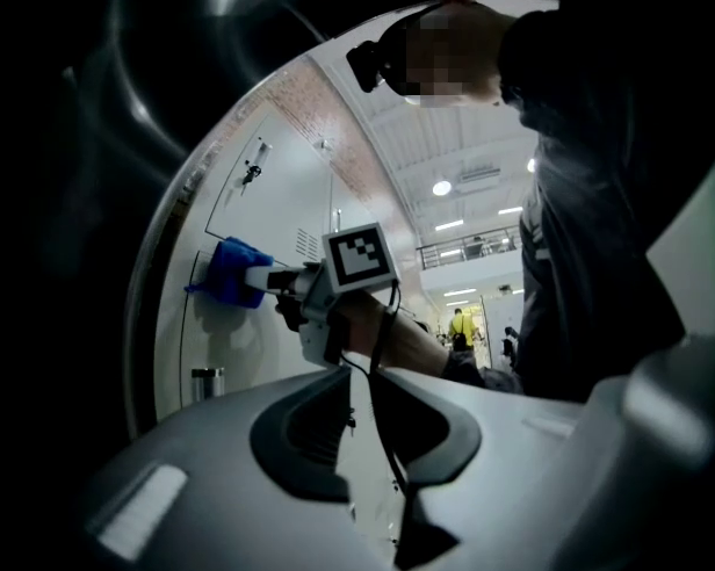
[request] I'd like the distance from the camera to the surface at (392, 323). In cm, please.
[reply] 17.2 cm.
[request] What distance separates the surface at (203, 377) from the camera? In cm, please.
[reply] 15.7 cm.
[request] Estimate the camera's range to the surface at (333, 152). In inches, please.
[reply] 62.7 in.
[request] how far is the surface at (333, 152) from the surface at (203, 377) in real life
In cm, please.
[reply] 209.1 cm.
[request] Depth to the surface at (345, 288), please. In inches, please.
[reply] 6.3 in.
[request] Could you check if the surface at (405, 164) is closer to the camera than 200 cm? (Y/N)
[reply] N.
